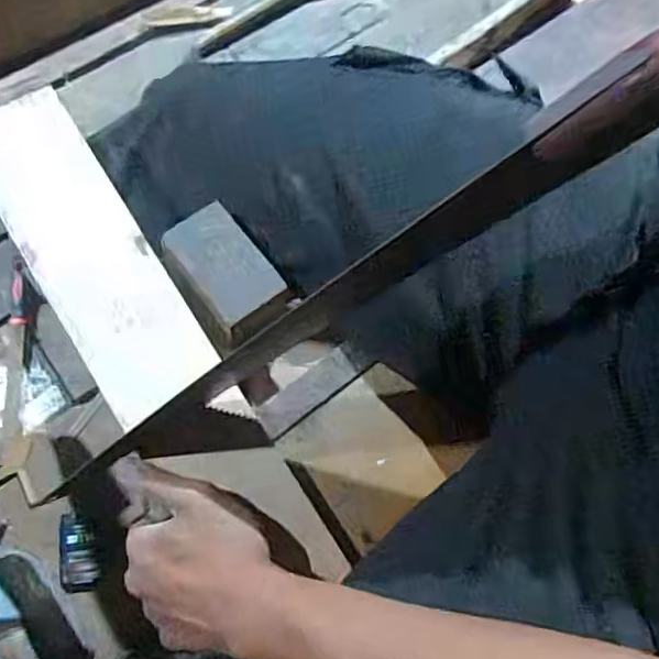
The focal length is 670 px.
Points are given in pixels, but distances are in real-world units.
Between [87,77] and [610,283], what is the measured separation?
0.993 meters

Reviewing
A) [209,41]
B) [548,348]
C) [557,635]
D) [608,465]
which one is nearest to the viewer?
[557,635]

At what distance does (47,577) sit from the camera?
0.853 m

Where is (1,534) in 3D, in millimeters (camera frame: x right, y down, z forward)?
(-442, 276, 849)

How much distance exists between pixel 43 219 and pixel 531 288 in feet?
1.165

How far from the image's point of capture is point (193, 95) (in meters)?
0.563

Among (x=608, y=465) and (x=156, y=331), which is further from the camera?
(x=156, y=331)

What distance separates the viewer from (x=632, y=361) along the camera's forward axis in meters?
0.386

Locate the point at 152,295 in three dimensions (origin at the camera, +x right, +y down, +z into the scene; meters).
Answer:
(-0.129, -0.023, 0.484)

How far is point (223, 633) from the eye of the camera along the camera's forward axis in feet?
1.206

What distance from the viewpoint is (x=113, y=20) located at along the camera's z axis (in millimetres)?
1203

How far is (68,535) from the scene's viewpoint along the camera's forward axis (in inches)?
33.86

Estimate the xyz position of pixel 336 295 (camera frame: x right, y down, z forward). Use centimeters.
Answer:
(0.3, -2.3, 50.7)

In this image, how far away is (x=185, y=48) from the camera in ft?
3.836

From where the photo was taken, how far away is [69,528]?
2.837ft

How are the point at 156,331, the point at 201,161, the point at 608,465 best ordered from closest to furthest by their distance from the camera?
the point at 608,465 → the point at 156,331 → the point at 201,161

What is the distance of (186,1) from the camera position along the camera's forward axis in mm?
1191

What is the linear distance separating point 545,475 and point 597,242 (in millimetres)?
140

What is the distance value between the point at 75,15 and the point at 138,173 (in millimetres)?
742

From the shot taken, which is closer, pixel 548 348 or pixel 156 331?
pixel 548 348

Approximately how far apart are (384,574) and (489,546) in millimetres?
64

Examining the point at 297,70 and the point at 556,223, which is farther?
the point at 297,70

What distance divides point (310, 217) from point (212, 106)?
0.415 ft
